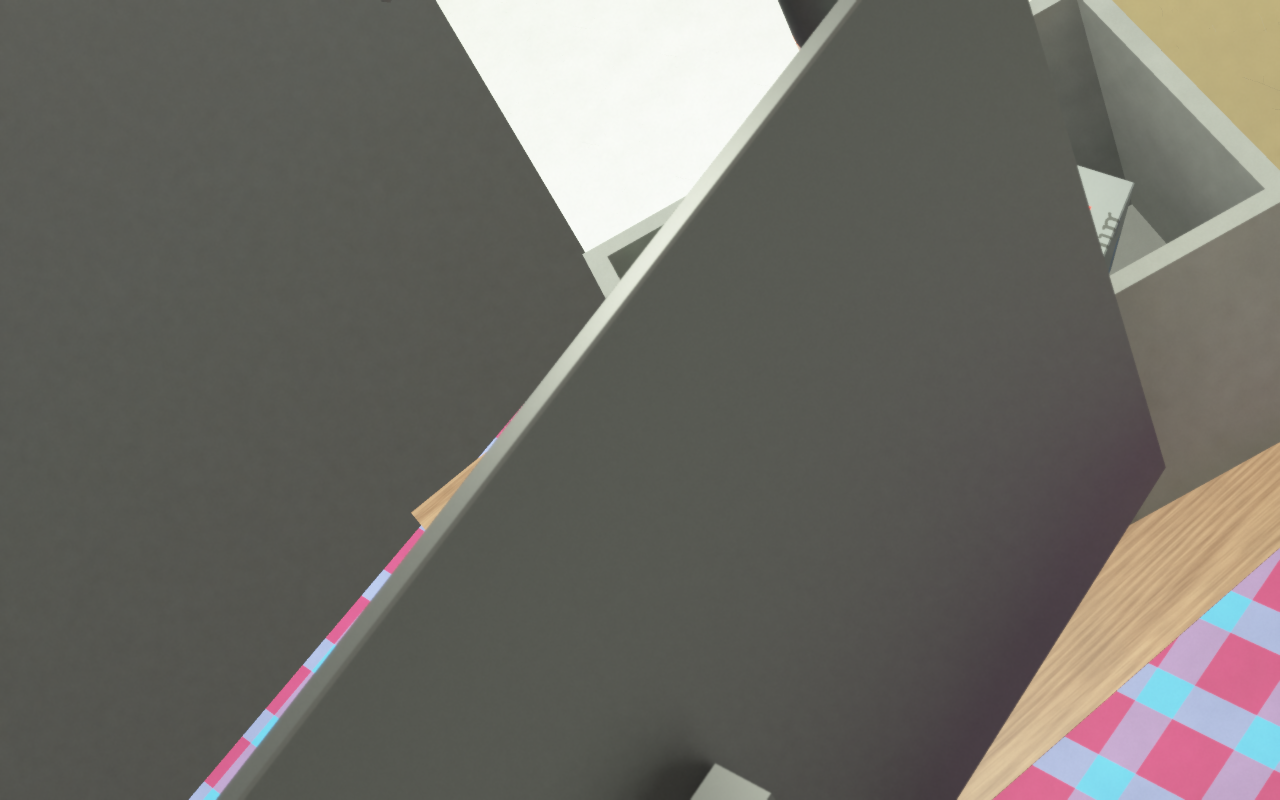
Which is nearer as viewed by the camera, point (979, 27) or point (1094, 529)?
point (979, 27)

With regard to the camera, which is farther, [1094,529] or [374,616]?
[1094,529]

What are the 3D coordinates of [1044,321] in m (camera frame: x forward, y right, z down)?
(0.777, 0.160, -0.031)

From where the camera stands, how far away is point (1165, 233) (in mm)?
1100

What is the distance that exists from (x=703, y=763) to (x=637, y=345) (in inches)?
6.91

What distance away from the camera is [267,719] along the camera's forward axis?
3.767 feet

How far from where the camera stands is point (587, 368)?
573mm

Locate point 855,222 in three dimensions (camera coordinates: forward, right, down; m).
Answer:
(0.655, 0.072, -0.059)

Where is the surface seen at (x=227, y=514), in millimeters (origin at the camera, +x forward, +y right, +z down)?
(1495, -315, 87)

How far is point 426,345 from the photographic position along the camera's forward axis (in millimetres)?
1586

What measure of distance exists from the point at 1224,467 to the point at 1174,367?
9.6 cm

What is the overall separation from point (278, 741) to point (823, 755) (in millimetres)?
282

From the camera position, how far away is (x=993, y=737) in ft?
2.81

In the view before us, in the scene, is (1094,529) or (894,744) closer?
(894,744)

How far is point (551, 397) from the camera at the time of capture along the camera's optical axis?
566 millimetres

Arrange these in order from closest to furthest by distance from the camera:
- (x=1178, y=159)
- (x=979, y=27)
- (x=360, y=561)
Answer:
(x=979, y=27), (x=1178, y=159), (x=360, y=561)

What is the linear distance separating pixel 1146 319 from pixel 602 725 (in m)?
0.40

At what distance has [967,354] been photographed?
739 mm

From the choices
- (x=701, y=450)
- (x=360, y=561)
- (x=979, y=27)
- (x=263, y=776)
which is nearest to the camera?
(x=263, y=776)

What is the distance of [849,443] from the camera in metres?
0.69

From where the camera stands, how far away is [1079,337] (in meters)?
0.80

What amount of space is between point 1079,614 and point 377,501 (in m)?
0.75

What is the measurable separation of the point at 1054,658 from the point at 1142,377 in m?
0.15
